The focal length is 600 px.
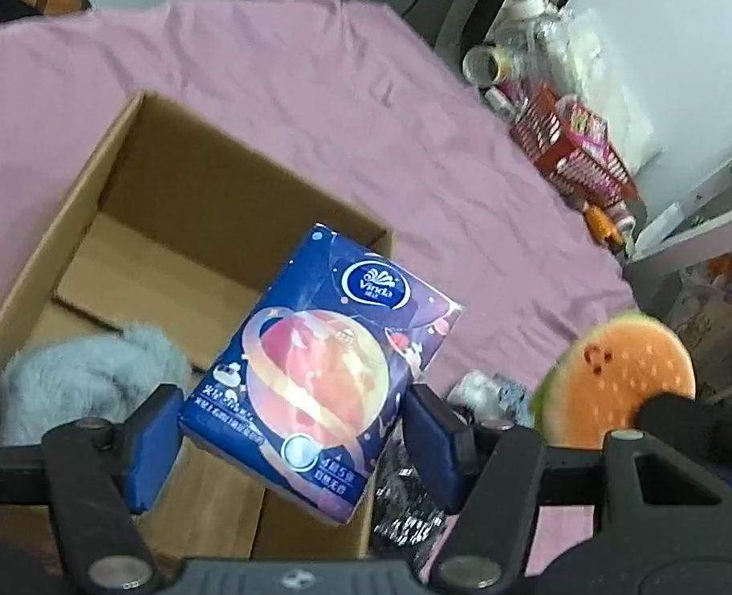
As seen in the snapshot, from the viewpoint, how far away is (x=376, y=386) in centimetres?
14.5

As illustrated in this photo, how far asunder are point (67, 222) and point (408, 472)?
0.722ft

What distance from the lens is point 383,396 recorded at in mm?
144

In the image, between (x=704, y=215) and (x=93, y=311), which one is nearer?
(x=93, y=311)

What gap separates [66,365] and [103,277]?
0.11m

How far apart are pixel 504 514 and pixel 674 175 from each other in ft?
3.79

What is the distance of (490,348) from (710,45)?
0.86 m

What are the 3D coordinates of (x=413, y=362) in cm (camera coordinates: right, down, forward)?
(1.2, 1.6, 15.1)

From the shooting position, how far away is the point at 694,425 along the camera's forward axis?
0.14 metres

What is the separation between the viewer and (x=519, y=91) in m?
0.84

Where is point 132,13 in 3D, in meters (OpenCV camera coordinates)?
(-0.182, -0.225, 0.409)

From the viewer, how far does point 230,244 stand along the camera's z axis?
32.8 cm

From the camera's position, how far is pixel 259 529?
277 millimetres

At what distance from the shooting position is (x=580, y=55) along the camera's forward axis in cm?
90.4

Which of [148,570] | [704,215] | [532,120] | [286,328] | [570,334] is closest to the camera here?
[148,570]

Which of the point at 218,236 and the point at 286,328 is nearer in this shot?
the point at 286,328

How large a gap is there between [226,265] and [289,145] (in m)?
0.14

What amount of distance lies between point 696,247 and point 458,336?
48.2 centimetres

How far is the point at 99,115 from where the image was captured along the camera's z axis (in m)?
0.34

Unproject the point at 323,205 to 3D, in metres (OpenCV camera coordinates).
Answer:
(-0.022, -0.047, 0.304)

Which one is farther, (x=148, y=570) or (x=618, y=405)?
(x=618, y=405)

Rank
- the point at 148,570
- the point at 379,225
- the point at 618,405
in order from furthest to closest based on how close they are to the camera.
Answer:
the point at 379,225
the point at 618,405
the point at 148,570

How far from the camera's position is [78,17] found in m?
0.36
